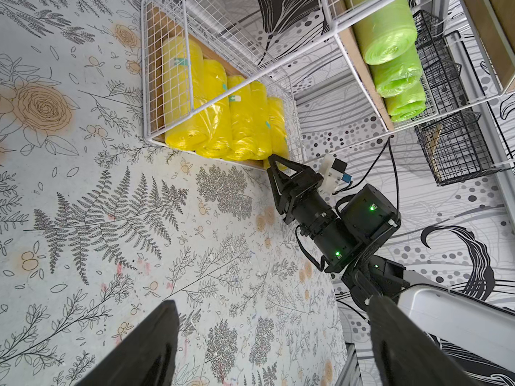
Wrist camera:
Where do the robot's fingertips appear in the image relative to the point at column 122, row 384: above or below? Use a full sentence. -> The robot's fingertips appear above the point at column 122, row 384 in the image.
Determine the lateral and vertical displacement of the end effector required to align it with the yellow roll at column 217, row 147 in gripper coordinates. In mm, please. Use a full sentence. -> Aligning the claw with the yellow roll at column 217, row 147 in the end effector's frame takes 75 mm left and 41 mm down.
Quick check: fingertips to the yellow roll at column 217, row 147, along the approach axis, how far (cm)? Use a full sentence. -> The fingertips would draw level with the yellow roll at column 217, row 147 after a forward move of 25.5 cm.
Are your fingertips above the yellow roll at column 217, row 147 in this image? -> No.
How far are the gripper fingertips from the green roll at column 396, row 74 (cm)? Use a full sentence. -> Distance from the claw tips to the green roll at column 396, row 74 is estimated at 25.2 cm.
